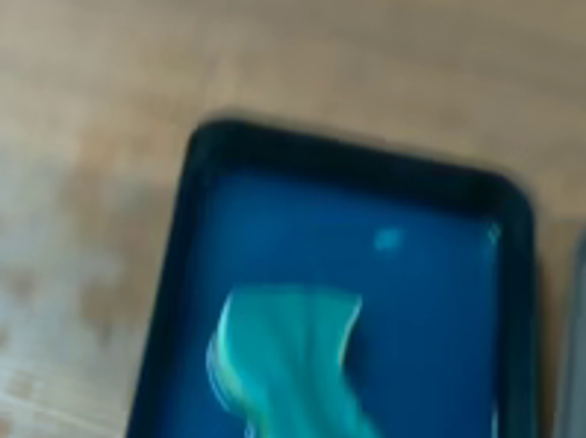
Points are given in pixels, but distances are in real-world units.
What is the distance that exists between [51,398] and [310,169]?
18.1cm

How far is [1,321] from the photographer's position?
18.40 inches

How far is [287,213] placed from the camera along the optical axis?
0.52 meters

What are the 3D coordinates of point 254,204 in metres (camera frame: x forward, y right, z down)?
(0.518, -0.020, -0.007)

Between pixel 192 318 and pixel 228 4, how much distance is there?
0.709 ft

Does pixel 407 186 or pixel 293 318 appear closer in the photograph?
pixel 293 318

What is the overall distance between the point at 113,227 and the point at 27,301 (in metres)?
0.06

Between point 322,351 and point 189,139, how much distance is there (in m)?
0.15

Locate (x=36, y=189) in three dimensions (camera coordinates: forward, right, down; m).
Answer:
(0.507, -0.133, -0.015)

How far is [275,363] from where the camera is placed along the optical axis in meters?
0.44

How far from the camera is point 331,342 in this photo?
45.1cm

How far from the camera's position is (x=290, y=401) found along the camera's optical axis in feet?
1.42

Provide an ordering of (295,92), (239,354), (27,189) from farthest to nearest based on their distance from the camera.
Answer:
(295,92) > (27,189) > (239,354)

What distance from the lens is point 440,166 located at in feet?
1.68

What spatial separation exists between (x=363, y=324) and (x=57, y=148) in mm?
190

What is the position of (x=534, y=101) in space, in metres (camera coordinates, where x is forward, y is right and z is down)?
(0.595, 0.151, -0.073)

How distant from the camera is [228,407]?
45.7 cm

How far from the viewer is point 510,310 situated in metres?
0.50

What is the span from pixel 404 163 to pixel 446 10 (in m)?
0.16

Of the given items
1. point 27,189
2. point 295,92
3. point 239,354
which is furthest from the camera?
point 295,92

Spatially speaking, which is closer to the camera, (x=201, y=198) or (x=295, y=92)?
(x=201, y=198)

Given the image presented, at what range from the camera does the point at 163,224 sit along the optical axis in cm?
50.9

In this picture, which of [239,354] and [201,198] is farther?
[201,198]
